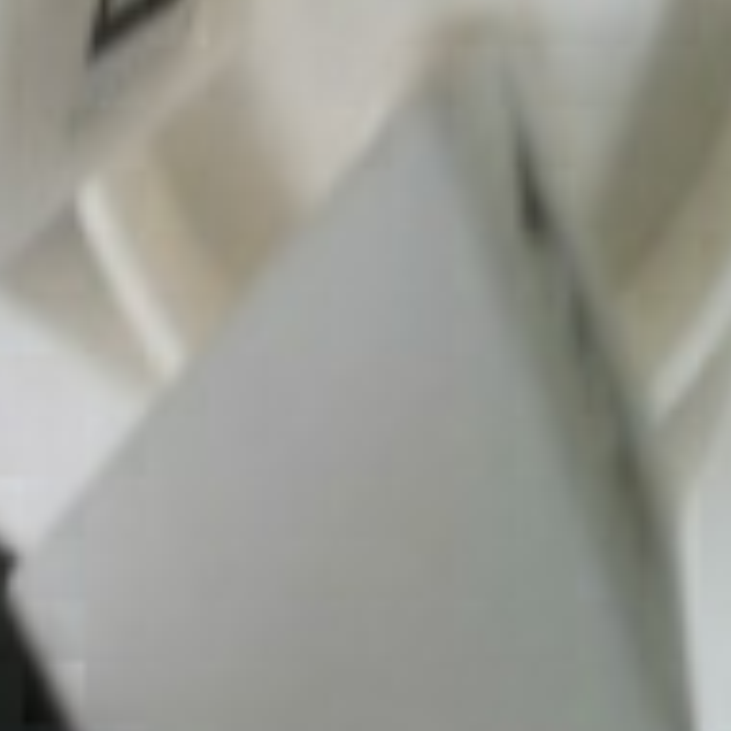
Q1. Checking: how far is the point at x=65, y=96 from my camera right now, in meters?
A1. approximately 0.105 m

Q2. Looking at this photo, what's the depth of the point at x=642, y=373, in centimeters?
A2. approximately 15.9 cm

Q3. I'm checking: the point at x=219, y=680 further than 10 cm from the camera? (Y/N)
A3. N

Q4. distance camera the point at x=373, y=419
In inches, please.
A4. approximately 3.1 in

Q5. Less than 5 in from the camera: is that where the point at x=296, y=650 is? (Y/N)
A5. Y

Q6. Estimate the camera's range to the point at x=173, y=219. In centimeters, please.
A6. approximately 16.9 cm

